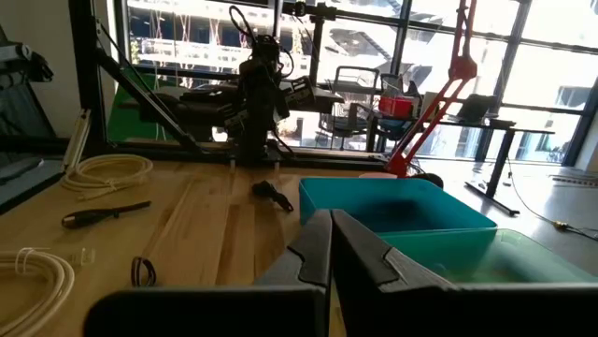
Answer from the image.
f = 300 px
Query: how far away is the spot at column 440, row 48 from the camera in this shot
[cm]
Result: From the viewpoint of this photo, the spot at column 440, row 48 is 362.3 centimeters away.
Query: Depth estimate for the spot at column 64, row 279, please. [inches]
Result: In this image, the depth of the spot at column 64, row 279 is roughly 12.1 inches.
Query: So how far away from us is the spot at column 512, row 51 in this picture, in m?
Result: The spot at column 512, row 51 is at a depth of 3.768 meters.
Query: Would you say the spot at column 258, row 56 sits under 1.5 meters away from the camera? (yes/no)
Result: Yes
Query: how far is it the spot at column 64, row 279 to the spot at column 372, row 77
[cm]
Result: The actual distance between the spot at column 64, row 279 and the spot at column 372, row 77 is close to 348.4 centimeters.
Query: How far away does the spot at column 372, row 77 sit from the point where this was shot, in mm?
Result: Looking through the camera, the spot at column 372, row 77 is about 3436 millimeters away.
